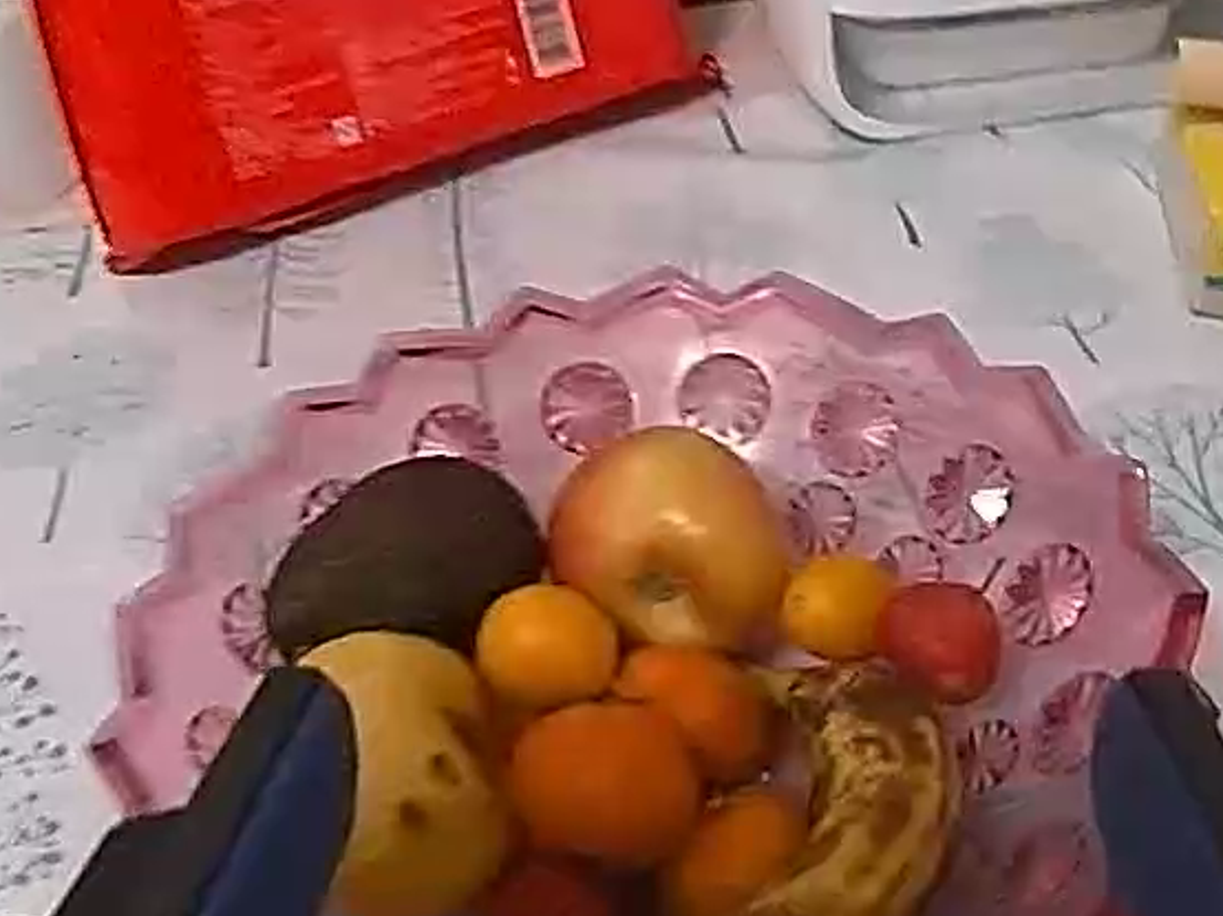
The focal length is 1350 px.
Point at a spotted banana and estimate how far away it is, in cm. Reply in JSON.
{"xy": [828, 888], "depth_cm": 27.6}
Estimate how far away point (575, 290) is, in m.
0.540
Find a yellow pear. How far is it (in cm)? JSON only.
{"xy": [420, 778], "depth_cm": 27.9}
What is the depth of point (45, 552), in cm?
44.1
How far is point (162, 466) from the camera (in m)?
0.475
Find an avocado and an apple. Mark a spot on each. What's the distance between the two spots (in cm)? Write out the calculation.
Avocado: at (398, 546), depth ≈ 34.1 cm
Apple: at (672, 533), depth ≈ 35.0 cm
Gap across the image ≈ 7.1 cm
Depth gap = 35.0 − 34.1 = 0.9 cm
Straight-line distance = √(gap across the image² + depth gap²) = √(7.1² + 0.9²) = 7.2 cm
